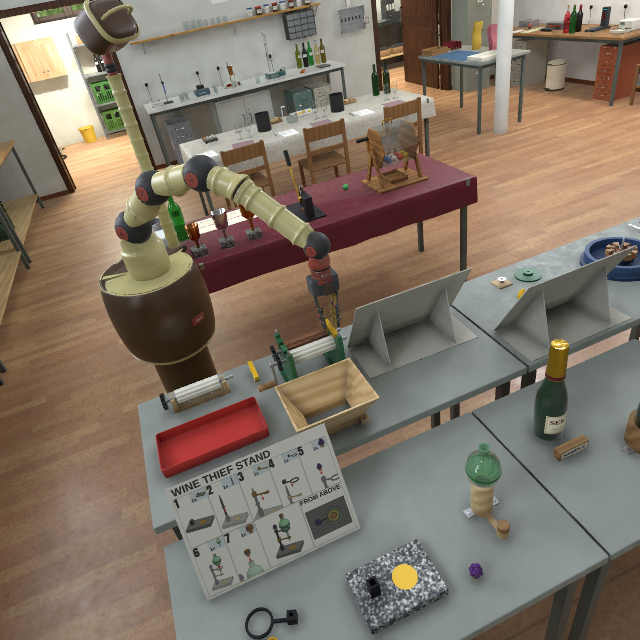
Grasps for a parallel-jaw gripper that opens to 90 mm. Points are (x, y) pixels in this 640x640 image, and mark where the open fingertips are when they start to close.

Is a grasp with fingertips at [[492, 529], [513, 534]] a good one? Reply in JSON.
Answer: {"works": true}

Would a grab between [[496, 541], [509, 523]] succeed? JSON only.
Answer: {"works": true}

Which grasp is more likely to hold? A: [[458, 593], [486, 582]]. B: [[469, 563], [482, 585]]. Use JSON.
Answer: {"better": "B", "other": "misses"}

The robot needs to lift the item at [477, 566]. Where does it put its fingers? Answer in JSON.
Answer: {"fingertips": [[465, 571], [487, 575]]}

